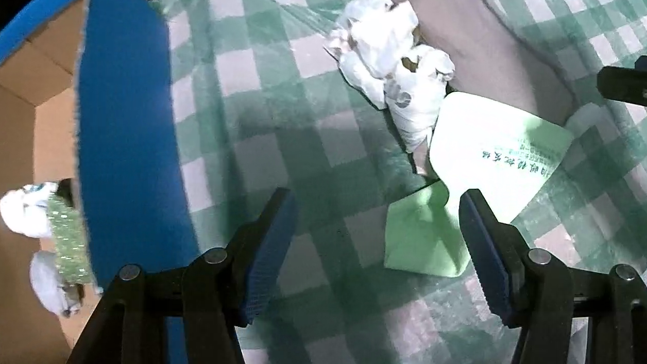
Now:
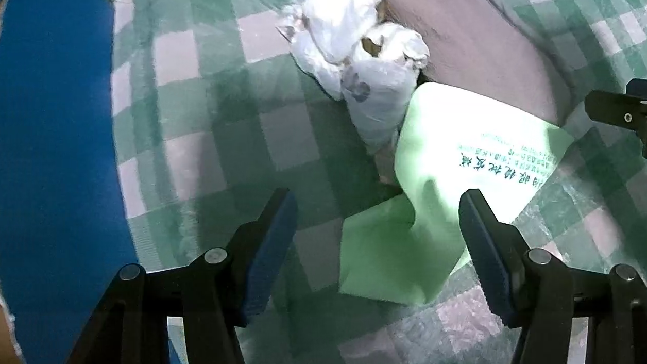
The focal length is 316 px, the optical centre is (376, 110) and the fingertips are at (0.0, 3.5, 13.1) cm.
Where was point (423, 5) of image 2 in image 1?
[448, 30]
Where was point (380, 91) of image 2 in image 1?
[418, 99]
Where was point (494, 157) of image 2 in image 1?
[508, 151]
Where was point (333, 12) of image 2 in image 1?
[377, 36]
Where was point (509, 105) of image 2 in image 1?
[519, 109]
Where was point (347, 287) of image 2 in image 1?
[391, 262]
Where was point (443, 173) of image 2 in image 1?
[468, 164]
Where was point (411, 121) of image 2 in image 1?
[441, 124]
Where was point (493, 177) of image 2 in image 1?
[508, 168]
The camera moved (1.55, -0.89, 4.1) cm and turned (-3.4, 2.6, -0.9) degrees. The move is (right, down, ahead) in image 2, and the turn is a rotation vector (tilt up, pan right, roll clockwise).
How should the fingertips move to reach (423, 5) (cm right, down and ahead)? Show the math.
Same point in image 1: (448, 30)
Lens distortion: too large to triangulate
Depth ≈ 16.7 cm
Right of the camera ≈ 2.6 cm
Down from the camera ≈ -5.8 cm
From the fingertips = (right, down, depth) - fingertips = (2.6, -5.8, 16.7) - (0.0, 3.5, 13.1) = (2.6, -9.3, 3.6) cm
Between the fingers? no
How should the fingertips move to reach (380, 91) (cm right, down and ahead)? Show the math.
Same point in image 1: (418, 99)
Lens distortion: small
With the camera's turn undone = (418, 99) rotated by (3.4, -2.6, 0.9) degrees = (404, 81)
Parallax in x = 404 - 380 = 24 px
Pixels from centre = 404 - 376 = 28 px
Depth = (focal length × move right - pixels from centre × move ahead) / parallax = (316 × 1.55 - 28 × 4.1) / 24 = (489.8 - 114.8) / 24 = 375 / 24 = 15.6 cm
Right of the camera = (x - centre x) × depth / focal length = (380 - 376) × 15.6 / 316 = 0.2 cm
Down from the camera = (y - centre y) × depth / focal length = (91 - 110) × 15.6 / 316 = -0.9 cm
From the fingertips = (right, down, depth) - fingertips = (0.2, -0.9, 15.6) - (0.0, 3.5, 13.1) = (0.2, -4.4, 2.5) cm
Between the fingers? no
